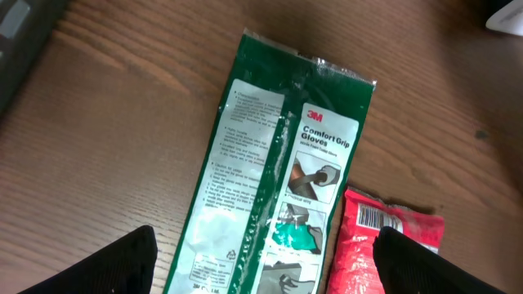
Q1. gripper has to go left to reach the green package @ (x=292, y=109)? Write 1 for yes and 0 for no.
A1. 0

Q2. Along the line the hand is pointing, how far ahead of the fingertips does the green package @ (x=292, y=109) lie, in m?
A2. roughly 0.167 metres

